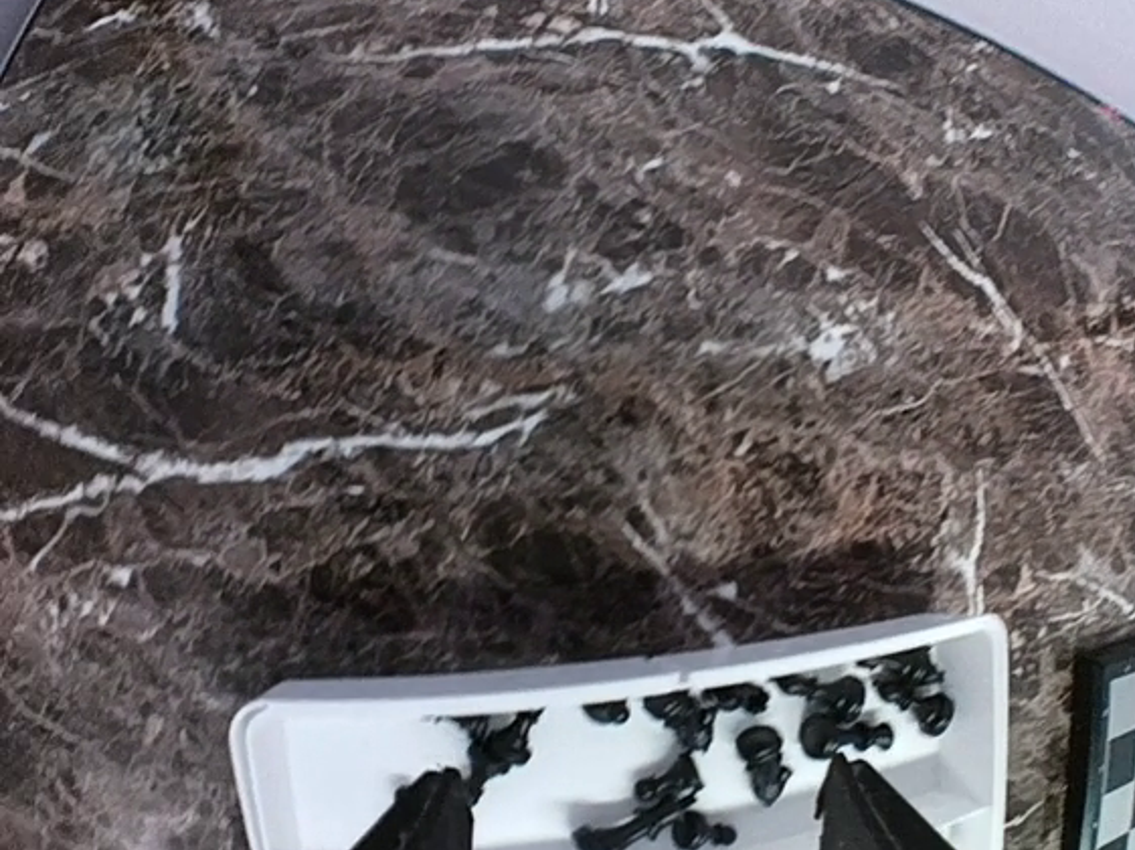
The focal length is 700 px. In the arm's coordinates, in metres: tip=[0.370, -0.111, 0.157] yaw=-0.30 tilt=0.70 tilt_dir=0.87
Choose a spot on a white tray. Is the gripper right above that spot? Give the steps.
White tray: pixel (326, 749)
Going straight down, the gripper lands at: (531, 694)
Error right in the image: about -0.065 m
Error up in the image: about -0.025 m
Image right, in the arm's axes = (cos(yaw), sin(yaw)) = (cos(-0.30), sin(-0.30)) = (0.955, -0.296)
Image up, in the arm's axes = (-sin(yaw), cos(yaw)) = (0.296, 0.955)
Move = error right * image right + error up * image up = -0.065 * (0.955, -0.296) + (-0.025) * (0.296, 0.955) = (-0.069, -0.005) m
Target = tip + move = (0.370, -0.111) + (-0.069, -0.005) = (0.301, -0.116) m
Distance to move = sqrt((-0.069)^2 + (-0.005)^2) = 0.069 m
Lined up (within 0.02 m)? 0.069 >= 0.02, so no
